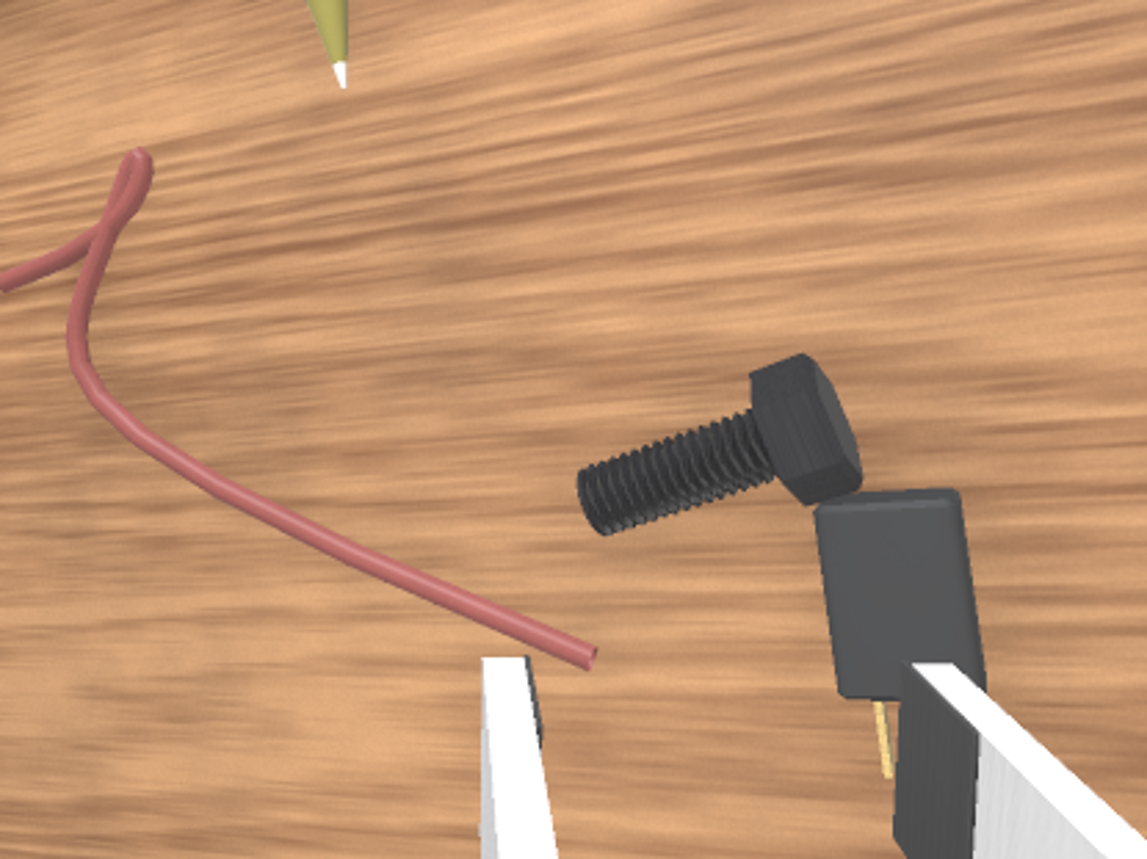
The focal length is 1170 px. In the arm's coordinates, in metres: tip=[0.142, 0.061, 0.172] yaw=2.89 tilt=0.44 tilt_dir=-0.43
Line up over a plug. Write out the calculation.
Plug: at (896, 592)
Going straight down, the gripper lands at: (831, 554)
Offset right in the image ~ 0.012 m
Offset up in the image ~ -0.006 m
Image right, in the arm's axes = (cos(yaw), sin(yaw)) = (cos(2.89), sin(2.89)) = (-0.969, 0.249)
Image up, in the arm's axes = (-sin(yaw), cos(yaw)) = (-0.249, -0.969)
Move = offset right * image right + offset up * image up = 0.012 * (-0.969, 0.249) + (-0.006) * (-0.249, -0.969) = (-0.010, 0.009) m
Target = tip + move = (0.142, 0.061) + (-0.010, 0.009) = (0.132, 0.070) m
Distance to move = sqrt((-0.010)**2 + 0.009**2) = 0.013 m
Lined up before moving (within 0.02 m)? 0.013 < 0.02, so yes
